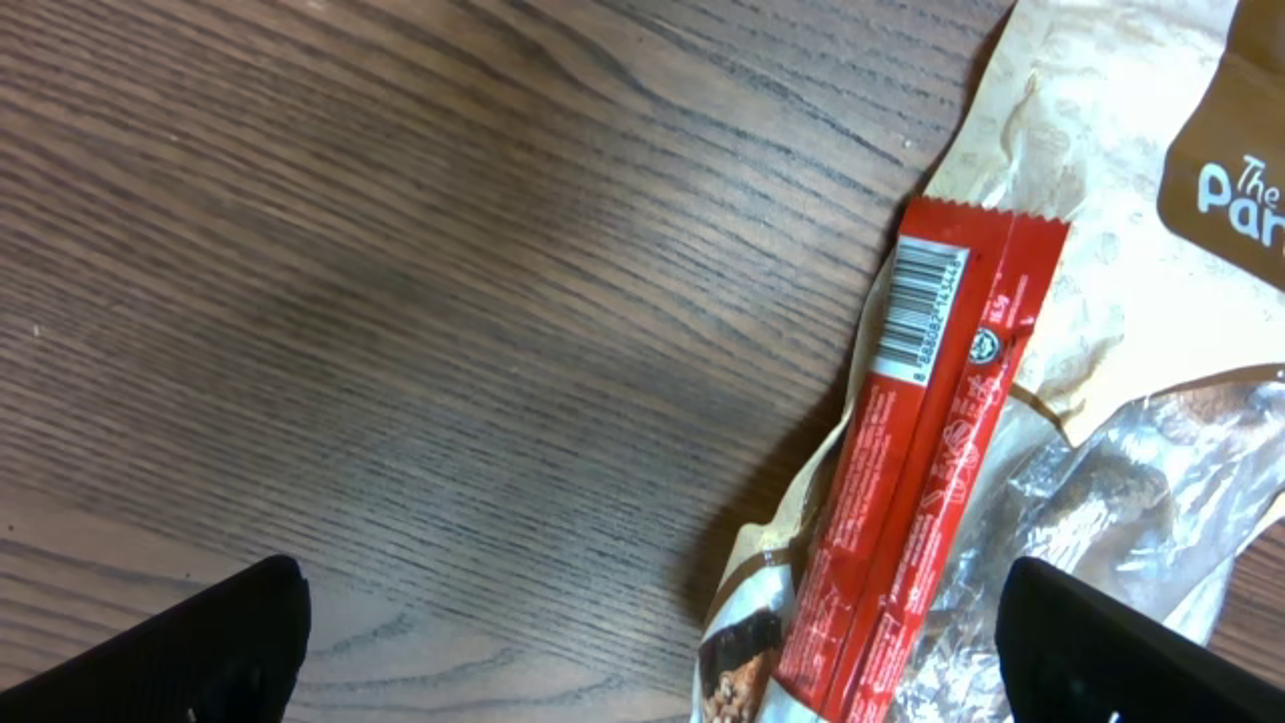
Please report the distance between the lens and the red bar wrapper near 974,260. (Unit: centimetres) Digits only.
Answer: 14.5
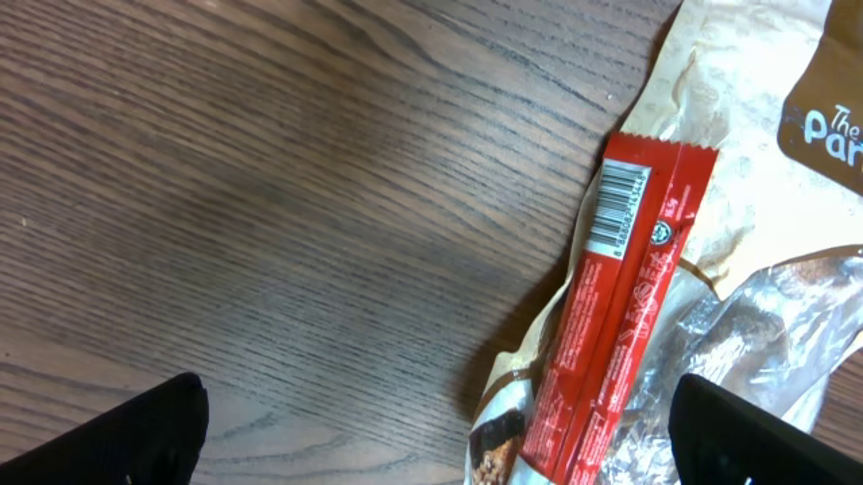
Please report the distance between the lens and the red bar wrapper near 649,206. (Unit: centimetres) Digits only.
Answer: 14.5
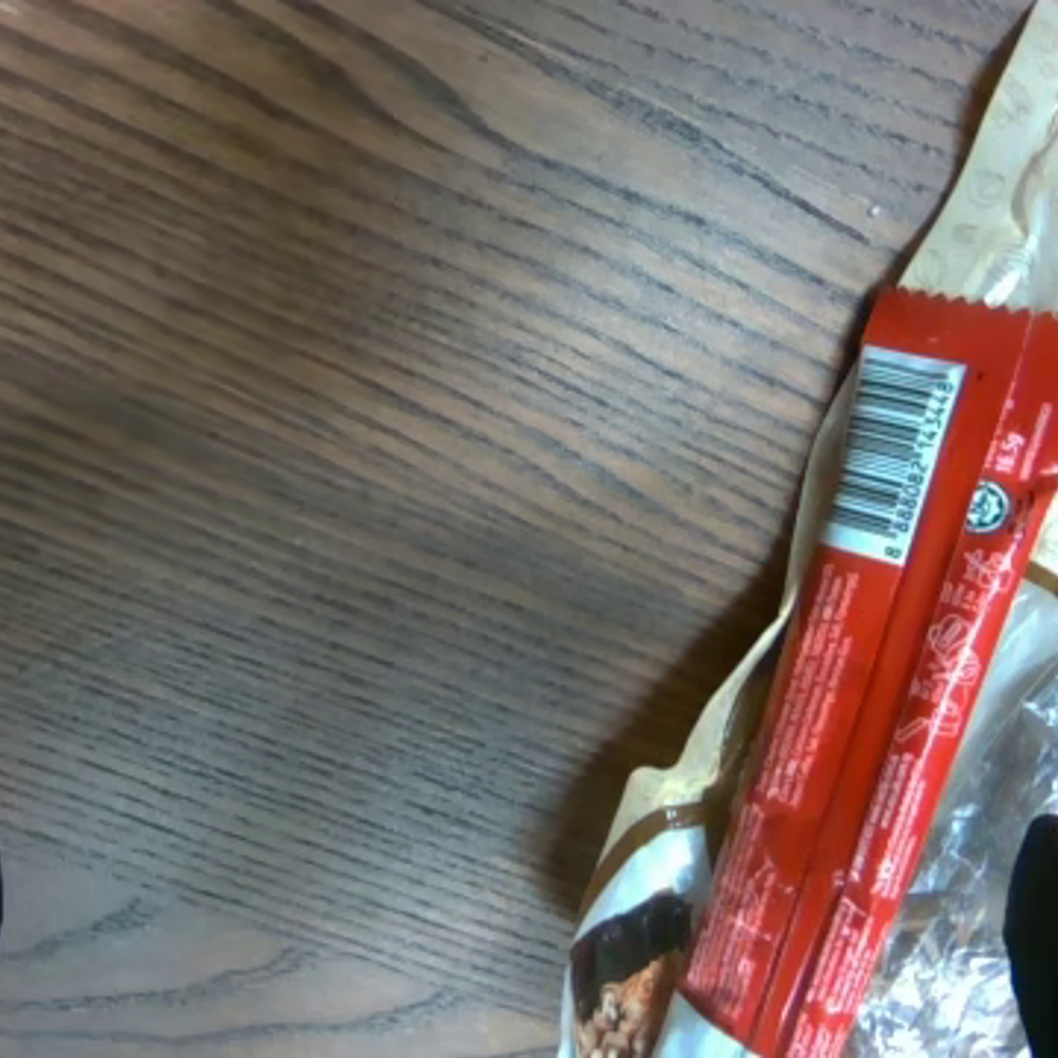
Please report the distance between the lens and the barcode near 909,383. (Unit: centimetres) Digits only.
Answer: 14.9
